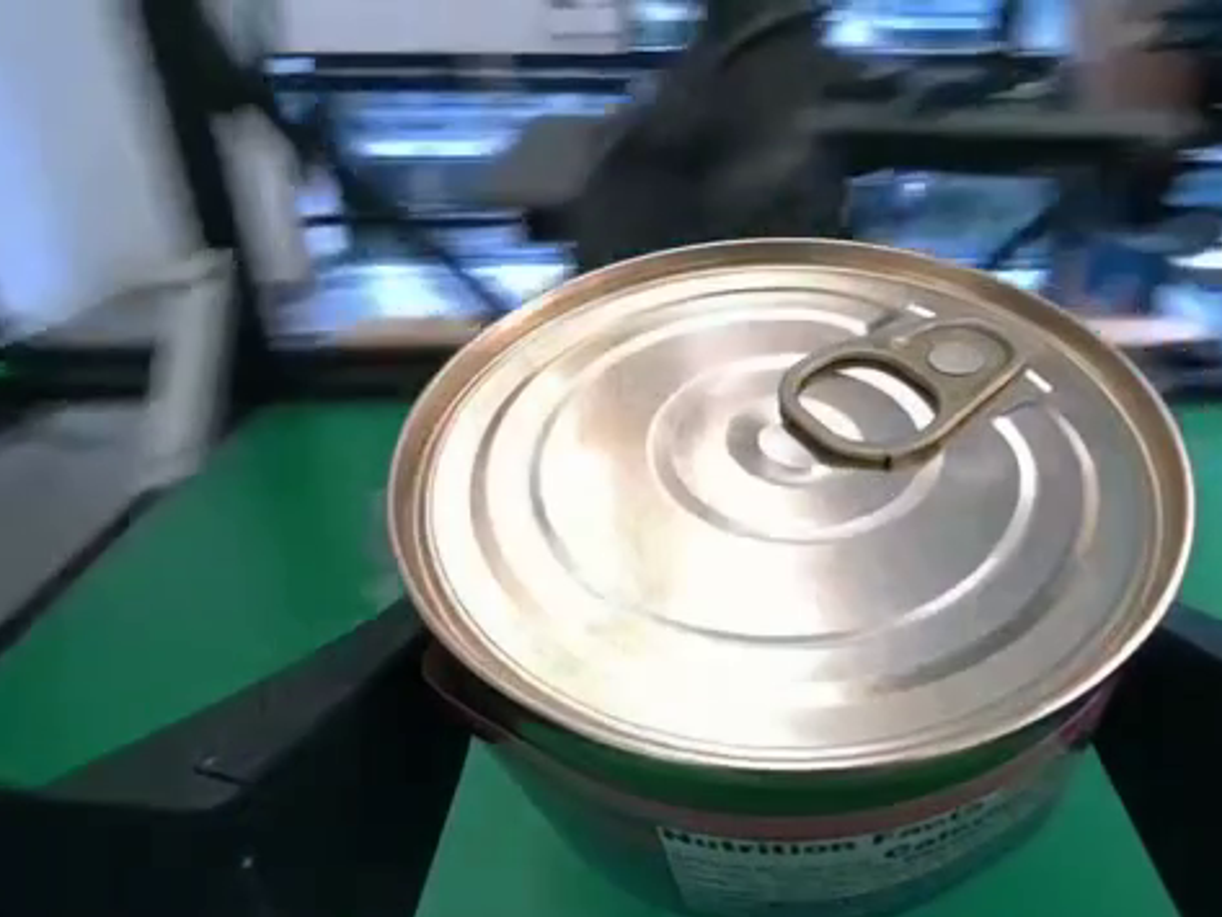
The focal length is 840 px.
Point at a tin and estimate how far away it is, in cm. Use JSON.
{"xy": [794, 517], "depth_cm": 8.8}
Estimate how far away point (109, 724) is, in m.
0.33
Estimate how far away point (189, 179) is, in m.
0.53
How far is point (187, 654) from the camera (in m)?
0.37
